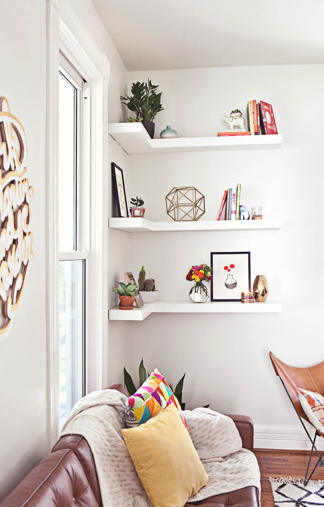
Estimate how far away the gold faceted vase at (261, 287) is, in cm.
283.8
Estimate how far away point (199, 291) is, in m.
2.863
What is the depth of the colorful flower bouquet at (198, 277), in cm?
284.4
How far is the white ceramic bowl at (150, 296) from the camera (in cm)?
278.3
